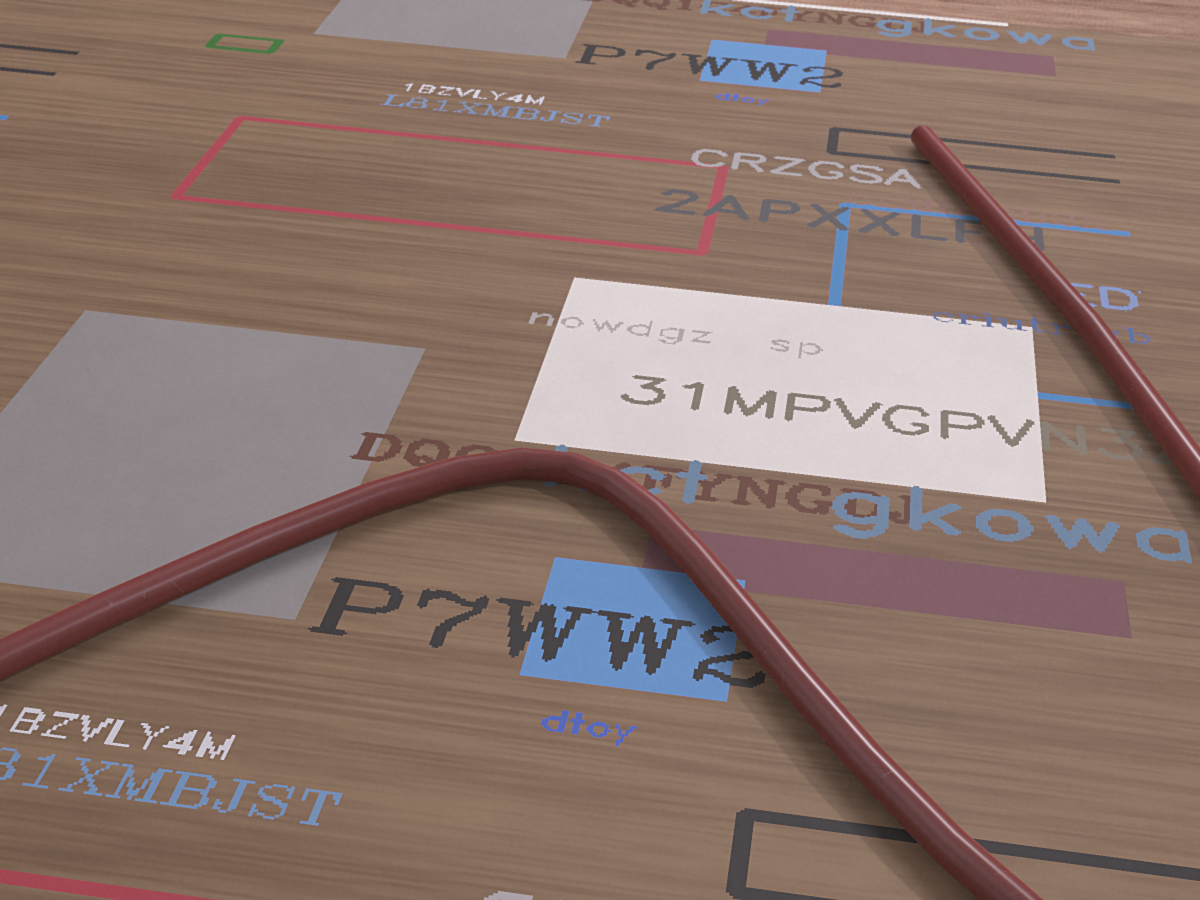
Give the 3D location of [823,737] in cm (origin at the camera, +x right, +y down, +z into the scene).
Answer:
(3.8, 4.9, 35.2)

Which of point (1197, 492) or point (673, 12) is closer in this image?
point (1197, 492)

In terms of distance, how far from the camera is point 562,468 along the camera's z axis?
42.1 centimetres

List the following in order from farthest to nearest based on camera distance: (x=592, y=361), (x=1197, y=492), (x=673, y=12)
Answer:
(x=673, y=12)
(x=592, y=361)
(x=1197, y=492)

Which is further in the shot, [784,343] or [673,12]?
[673,12]

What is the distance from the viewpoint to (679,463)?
434mm

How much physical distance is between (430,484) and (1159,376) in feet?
0.587

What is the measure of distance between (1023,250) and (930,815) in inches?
9.01

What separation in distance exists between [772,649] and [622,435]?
0.089 metres

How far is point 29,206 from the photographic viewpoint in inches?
20.86

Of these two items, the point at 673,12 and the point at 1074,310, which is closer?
the point at 1074,310

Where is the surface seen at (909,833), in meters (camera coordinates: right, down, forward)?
(0.050, 0.062, 0.333)

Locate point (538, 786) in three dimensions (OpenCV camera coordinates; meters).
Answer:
(-0.010, 0.056, 0.341)

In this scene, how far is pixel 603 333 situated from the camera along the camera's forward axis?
0.484 m

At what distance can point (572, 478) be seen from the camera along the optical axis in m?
0.420

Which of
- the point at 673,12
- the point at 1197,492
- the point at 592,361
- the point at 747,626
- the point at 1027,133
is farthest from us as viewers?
the point at 673,12

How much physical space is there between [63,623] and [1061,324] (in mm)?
256

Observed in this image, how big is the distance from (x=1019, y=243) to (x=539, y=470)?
0.555ft

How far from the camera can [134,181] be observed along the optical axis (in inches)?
21.54

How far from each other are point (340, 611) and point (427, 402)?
81 mm

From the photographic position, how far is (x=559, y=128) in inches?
23.42

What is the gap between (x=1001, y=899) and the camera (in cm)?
31.5

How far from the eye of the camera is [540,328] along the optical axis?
0.485m
